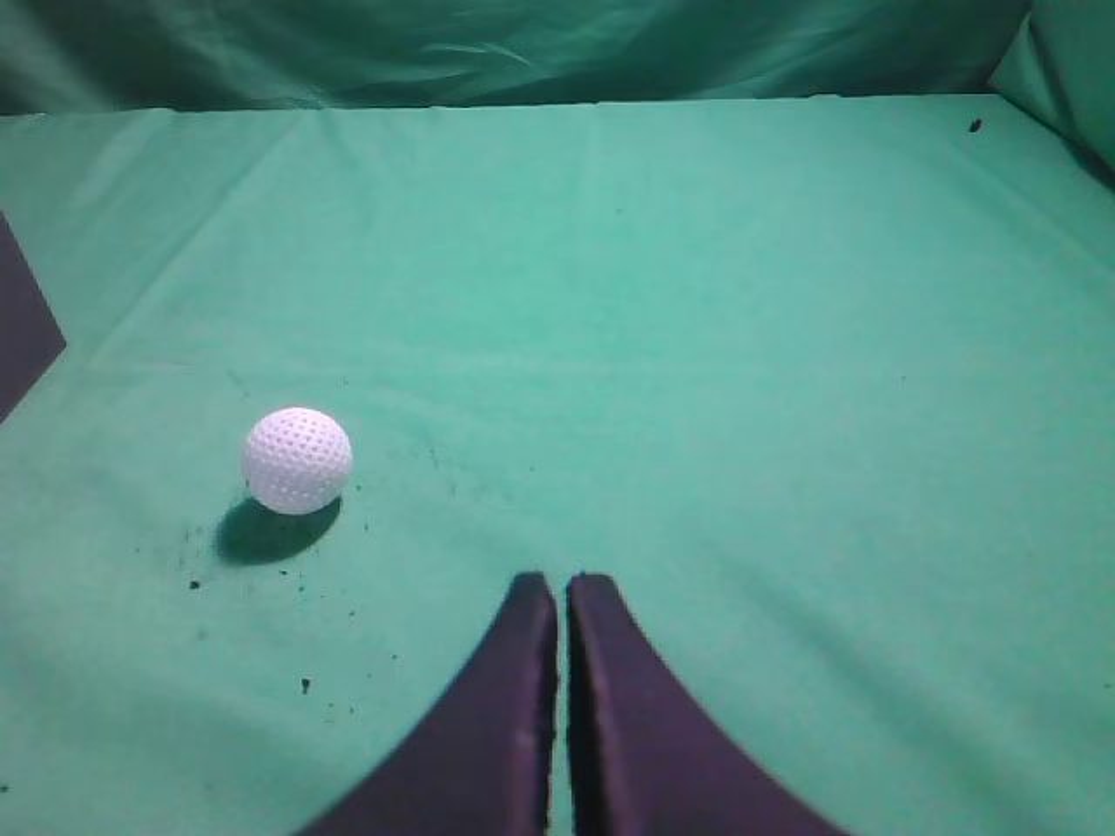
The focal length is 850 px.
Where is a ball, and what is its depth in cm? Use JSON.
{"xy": [298, 460], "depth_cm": 30.0}
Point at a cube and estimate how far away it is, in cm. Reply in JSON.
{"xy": [21, 340], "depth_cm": 39.6}
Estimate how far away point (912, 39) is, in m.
0.629
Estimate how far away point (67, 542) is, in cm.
31.7
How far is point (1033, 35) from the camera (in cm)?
58.3
